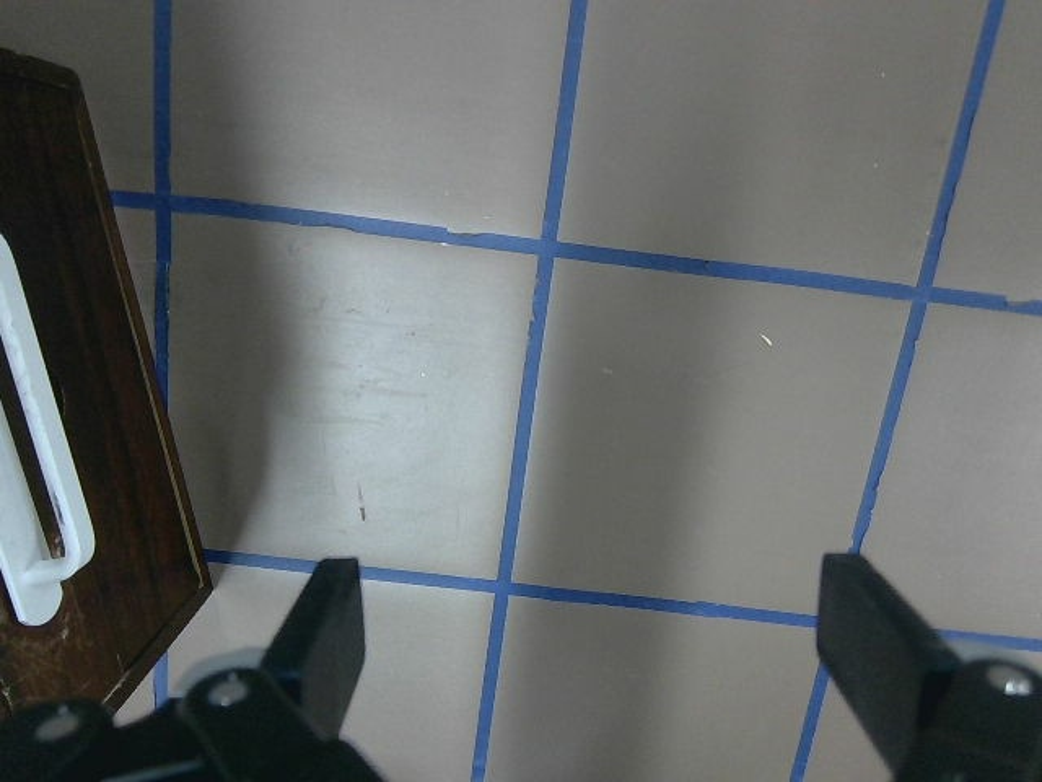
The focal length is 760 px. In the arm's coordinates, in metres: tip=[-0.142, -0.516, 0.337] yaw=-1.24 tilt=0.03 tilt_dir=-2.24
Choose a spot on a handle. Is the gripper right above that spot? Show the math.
Handle: pixel (35, 577)
Going straight down, the gripper lands at: (555, 327)
Error right in the picture ≈ -0.240 m
Error up in the picture ≈ -0.083 m
Picture right, in the arm's axes = (cos(yaw), sin(yaw)) = (cos(-1.24), sin(-1.24)) = (0.325, -0.946)
Picture up, in the arm's axes = (-sin(yaw), cos(yaw)) = (0.946, 0.325)
Move = error right · picture right + error up · picture up = -0.240 · (0.325, -0.946) + (-0.083) · (0.946, 0.325) = (-0.157, 0.200) m
New position = tip + move = (-0.142, -0.516) + (-0.157, 0.200) = (-0.299, -0.316) m
Distance to move = √((-0.157)² + 0.200²) = 0.254 m
Lined up (within 0.02 m)? 0.254 ≥ 0.02, so no
